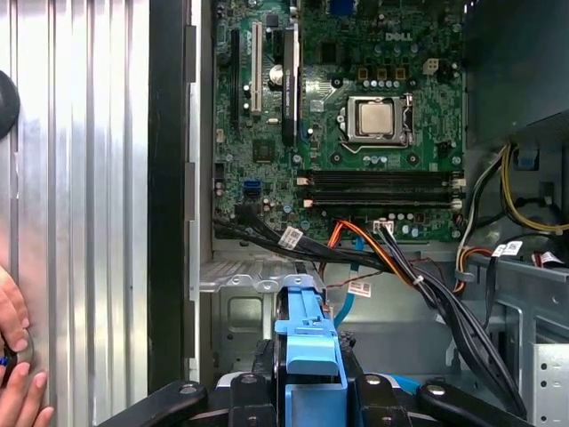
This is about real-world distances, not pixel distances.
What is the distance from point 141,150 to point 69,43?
13.5 cm

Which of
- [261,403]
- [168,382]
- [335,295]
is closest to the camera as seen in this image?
[261,403]

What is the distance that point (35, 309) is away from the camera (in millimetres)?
361

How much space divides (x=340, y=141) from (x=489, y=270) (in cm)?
17.2

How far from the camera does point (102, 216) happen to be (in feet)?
1.18

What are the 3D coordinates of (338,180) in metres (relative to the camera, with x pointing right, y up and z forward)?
(0.052, 0.036, 0.336)

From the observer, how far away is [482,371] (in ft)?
0.79

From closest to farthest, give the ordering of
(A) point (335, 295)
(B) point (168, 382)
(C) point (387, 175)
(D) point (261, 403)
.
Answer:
(D) point (261, 403), (B) point (168, 382), (A) point (335, 295), (C) point (387, 175)

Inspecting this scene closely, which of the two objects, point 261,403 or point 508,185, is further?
point 508,185

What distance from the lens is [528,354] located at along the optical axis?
0.673 ft

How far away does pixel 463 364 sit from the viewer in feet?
0.98

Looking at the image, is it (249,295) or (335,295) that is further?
(249,295)

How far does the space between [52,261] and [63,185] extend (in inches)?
3.14

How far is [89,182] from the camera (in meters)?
0.36

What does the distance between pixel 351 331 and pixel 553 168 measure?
264mm

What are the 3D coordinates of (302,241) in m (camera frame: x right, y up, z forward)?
(0.015, -0.018, 0.275)

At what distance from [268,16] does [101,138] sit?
20.7cm

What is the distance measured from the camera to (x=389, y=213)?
0.34 metres

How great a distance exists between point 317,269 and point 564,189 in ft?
0.87

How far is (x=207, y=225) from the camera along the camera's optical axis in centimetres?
31.5

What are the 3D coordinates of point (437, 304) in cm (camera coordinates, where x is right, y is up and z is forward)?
(12.5, -7.0, 28.4)

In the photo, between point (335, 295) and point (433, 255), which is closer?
point (335, 295)

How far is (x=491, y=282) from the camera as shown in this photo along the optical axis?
27.9 centimetres
